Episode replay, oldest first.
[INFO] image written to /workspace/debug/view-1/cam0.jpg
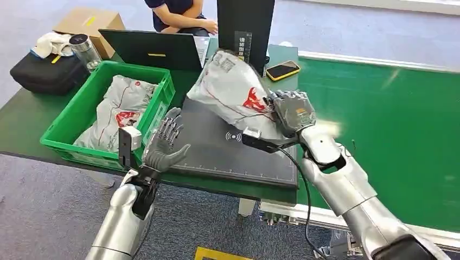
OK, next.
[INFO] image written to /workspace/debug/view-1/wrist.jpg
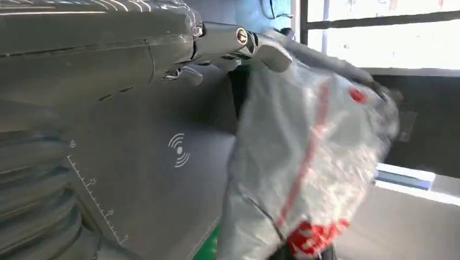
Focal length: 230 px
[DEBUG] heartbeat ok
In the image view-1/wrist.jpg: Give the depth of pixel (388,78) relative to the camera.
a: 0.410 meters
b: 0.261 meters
b
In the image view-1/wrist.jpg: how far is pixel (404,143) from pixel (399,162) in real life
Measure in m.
0.026 meters.
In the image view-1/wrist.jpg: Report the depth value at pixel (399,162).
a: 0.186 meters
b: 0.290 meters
b
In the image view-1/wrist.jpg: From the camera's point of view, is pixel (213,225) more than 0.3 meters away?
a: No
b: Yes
b
